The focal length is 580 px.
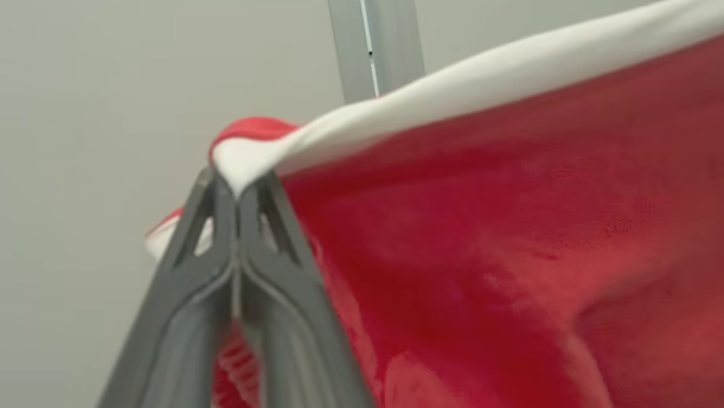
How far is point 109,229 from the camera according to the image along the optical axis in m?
0.385

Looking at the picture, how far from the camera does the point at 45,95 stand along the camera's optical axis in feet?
1.173

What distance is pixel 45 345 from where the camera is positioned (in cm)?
36.9

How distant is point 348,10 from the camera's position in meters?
0.475

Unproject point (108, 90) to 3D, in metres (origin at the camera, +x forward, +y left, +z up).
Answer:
(0.378, 0.176, 0.079)

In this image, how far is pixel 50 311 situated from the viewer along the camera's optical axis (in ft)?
1.210

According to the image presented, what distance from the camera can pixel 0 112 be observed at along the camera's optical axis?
0.344 m

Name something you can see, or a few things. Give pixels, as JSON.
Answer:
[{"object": "garment", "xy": [596, 298]}]

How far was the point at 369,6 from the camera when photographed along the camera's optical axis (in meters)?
0.485

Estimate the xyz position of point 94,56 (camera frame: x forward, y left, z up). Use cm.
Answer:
(37.2, 18.4, 10.3)

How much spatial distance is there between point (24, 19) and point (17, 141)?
0.085 meters

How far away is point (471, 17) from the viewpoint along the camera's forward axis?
53.1 cm

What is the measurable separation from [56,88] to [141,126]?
6.5 centimetres
